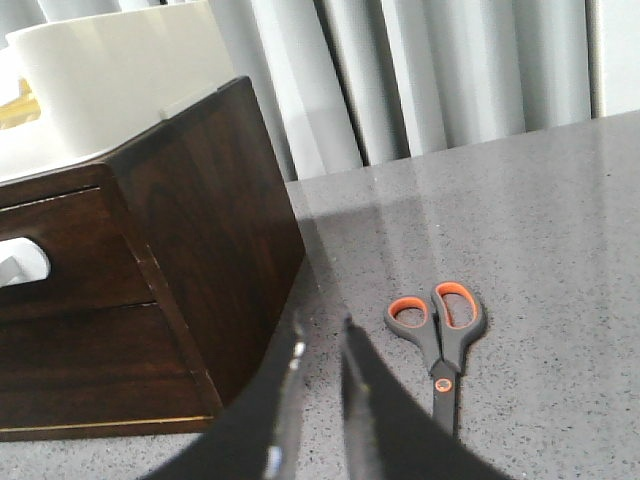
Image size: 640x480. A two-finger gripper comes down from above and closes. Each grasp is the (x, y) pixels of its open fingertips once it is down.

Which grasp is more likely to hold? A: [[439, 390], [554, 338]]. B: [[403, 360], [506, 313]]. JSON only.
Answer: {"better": "B", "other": "slips"}

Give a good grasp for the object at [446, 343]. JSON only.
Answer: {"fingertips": [[379, 333], [492, 314]]}

